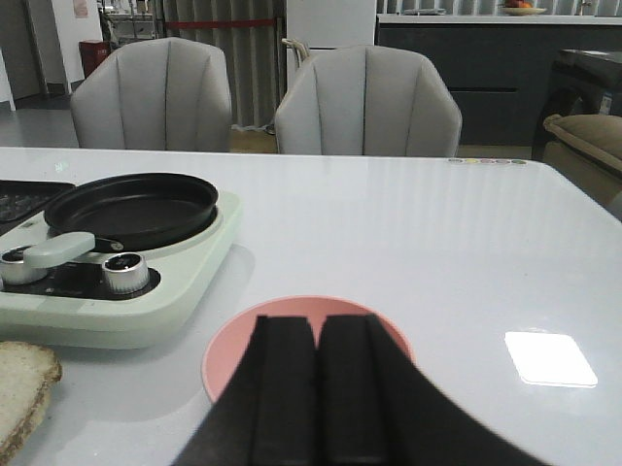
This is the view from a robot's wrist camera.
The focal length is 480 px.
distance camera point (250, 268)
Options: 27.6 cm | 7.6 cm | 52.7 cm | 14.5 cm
52.7 cm
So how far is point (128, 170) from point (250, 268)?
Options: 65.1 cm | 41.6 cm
41.6 cm
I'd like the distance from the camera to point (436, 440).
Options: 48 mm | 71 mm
71 mm
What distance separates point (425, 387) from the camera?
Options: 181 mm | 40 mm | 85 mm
85 mm
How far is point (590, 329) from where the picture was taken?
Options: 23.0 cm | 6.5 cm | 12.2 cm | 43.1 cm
43.1 cm
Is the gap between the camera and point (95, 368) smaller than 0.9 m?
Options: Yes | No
Yes
